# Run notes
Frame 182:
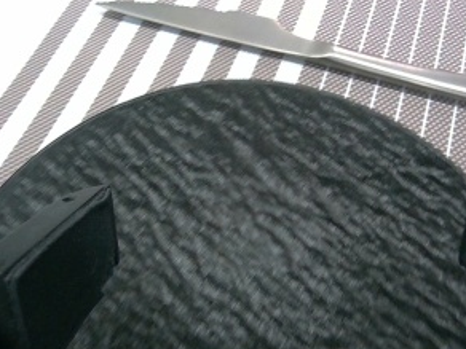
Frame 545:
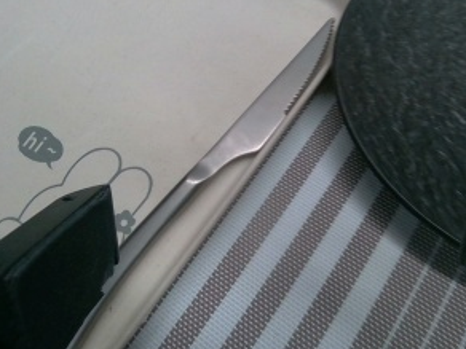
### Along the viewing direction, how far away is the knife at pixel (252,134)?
192 millimetres

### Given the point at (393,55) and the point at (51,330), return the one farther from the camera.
the point at (393,55)

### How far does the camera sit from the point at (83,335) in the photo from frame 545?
163 millimetres

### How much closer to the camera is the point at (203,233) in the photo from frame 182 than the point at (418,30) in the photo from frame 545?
53 millimetres

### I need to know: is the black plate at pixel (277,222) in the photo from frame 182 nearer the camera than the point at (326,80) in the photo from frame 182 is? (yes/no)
yes

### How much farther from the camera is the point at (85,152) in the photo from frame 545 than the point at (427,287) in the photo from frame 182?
83 millimetres

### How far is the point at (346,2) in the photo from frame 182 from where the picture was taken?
185 millimetres

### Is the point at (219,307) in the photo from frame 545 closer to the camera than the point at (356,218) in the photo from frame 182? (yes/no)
no

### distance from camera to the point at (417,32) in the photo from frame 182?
174 millimetres

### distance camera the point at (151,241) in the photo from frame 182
131 millimetres

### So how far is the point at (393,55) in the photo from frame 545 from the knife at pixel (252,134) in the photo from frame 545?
86 millimetres

